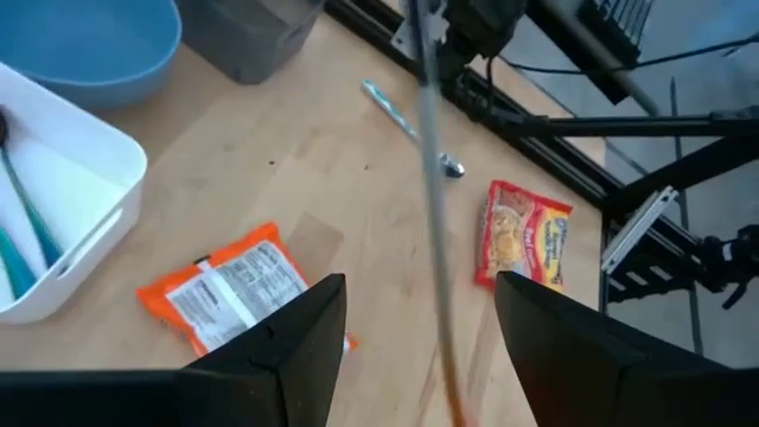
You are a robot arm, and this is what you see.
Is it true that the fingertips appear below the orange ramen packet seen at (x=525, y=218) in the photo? yes
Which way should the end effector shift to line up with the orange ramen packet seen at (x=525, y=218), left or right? right
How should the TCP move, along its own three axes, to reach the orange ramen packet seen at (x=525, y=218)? right: 169 mm, down: 111 mm, forward: 358 mm
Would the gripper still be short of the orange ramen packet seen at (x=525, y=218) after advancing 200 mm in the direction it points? yes
